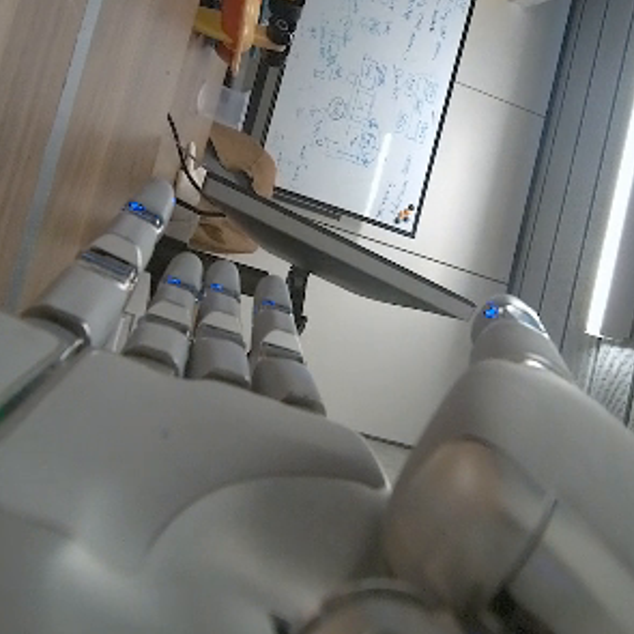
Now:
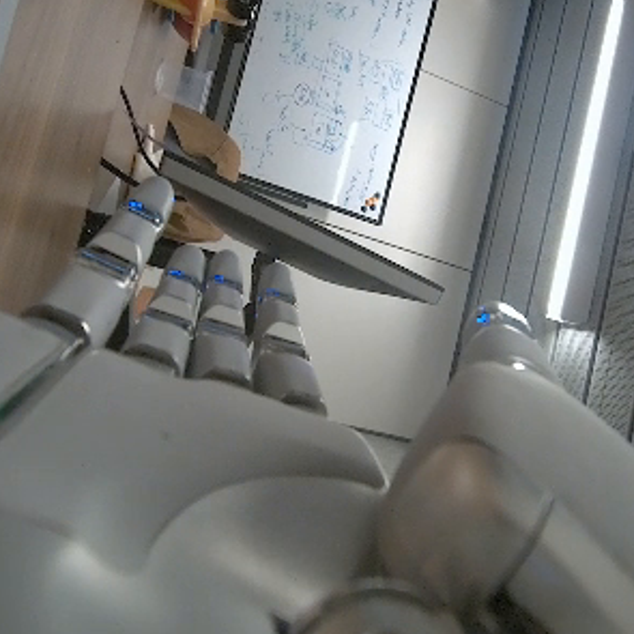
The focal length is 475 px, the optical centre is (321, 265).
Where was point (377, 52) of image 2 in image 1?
[411, 65]
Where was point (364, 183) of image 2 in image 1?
[397, 196]
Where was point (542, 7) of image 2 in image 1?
[581, 17]
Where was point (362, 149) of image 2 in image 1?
[395, 161]
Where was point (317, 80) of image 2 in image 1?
[351, 94]
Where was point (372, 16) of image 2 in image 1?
[407, 30]
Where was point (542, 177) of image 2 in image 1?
[581, 188]
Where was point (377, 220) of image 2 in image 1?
[410, 232]
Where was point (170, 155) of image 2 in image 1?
[210, 174]
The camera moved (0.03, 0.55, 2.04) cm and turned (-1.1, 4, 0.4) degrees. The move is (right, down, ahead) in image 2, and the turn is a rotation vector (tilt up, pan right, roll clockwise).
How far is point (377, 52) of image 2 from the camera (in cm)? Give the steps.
In image 1: (411, 65)
Lens distortion: small, but non-square pixels can throw off triangulation
Estimated depth ≈ 209.7 cm
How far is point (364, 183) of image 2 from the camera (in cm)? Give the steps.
In image 1: (397, 196)
Lens distortion: small, but non-square pixels can throw off triangulation
Estimated depth ≈ 211.0 cm
